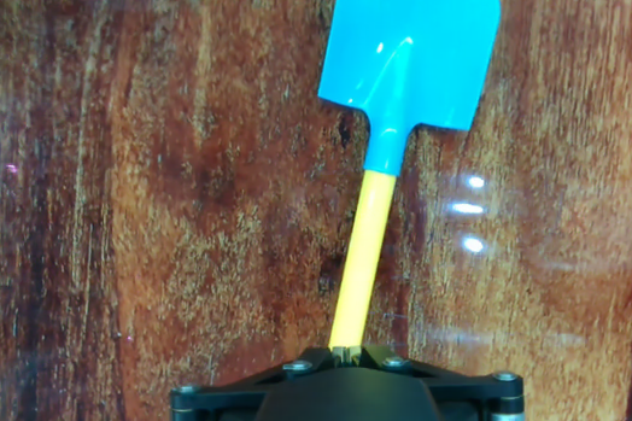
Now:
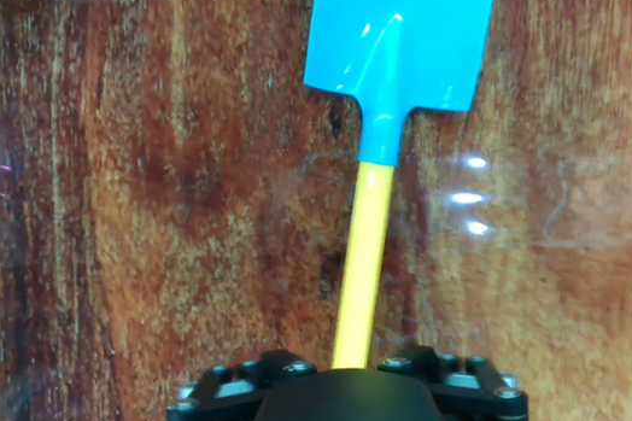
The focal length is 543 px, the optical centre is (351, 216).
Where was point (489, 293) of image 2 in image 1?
[477, 301]
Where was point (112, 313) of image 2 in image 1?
[122, 297]
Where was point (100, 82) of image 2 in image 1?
[129, 83]
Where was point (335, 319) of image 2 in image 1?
[331, 316]
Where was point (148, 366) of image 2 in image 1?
[152, 349]
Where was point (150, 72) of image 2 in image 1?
[176, 77]
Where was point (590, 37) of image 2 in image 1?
[587, 70]
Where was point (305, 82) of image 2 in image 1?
[319, 95]
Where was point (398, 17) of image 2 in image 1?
[409, 40]
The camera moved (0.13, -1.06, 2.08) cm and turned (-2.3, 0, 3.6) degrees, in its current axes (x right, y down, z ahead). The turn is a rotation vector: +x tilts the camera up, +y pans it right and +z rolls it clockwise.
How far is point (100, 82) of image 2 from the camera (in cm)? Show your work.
Same point in image 1: (129, 83)
Lens distortion: small
Corrected for the turn = (129, 83) rotated by (2.3, 0, -3.6) degrees = (118, 74)
Parallax in x = 118 - 100 = 18 px
Pixels from centre = 118 - 351 = -233 px
Depth = (focal length * move right - pixels from centre * move ahead) / parallax = (543 * 0.13 - (-233) * 2.08) / 18 = (70.59 - (-484.64)) / 18 = 555.23 / 18 = 30.8 cm
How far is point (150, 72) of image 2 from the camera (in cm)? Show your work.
Same point in image 1: (176, 77)
Lens distortion: small
Corrected for the turn = (176, 77) rotated by (2.3, 0, -3.6) degrees = (165, 65)
Parallax in x = 165 - 150 = 15 px
Pixels from centre = 165 - 351 = -186 px
Depth = (focal length * move right - pixels from centre * move ahead) / parallax = (543 * 0.13 - (-186) * 2.08) / 15 = (70.59 - (-386.88)) / 15 = 457.47 / 15 = 30.5 cm
